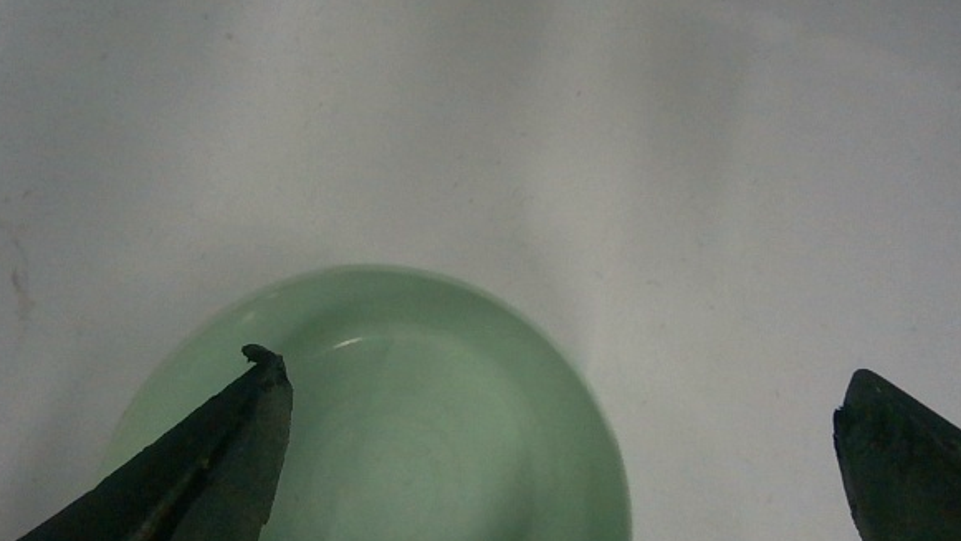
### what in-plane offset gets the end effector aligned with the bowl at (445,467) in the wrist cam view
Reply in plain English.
Correction is 2.8 centimetres to the left and 8.3 centimetres down.

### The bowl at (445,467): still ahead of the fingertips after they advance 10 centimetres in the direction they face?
No.

